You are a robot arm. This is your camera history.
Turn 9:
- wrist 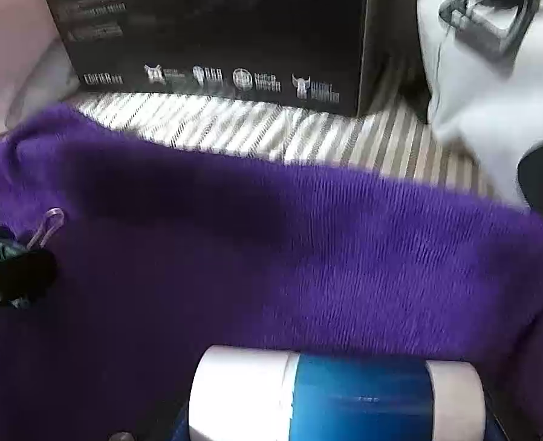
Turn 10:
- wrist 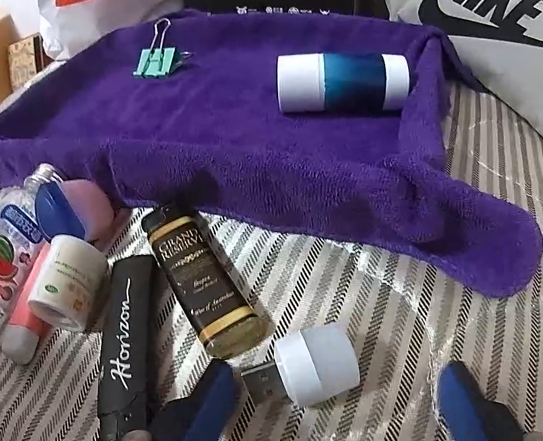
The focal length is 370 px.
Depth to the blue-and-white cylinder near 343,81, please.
That's 8 inches.
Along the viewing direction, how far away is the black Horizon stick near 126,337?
Estimated at 5 inches.
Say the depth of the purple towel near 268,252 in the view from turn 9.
About 5 inches.
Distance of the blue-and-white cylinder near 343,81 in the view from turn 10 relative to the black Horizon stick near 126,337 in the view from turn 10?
Around 7 inches, point to point.
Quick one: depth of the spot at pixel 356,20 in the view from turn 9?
6 inches.
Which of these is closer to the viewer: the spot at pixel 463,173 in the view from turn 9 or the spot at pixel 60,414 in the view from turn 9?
The spot at pixel 60,414 in the view from turn 9 is closer to the camera.
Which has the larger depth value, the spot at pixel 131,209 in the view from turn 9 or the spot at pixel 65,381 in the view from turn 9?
I think the spot at pixel 131,209 in the view from turn 9.
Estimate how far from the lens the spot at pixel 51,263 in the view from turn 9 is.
I'd say 6 inches.
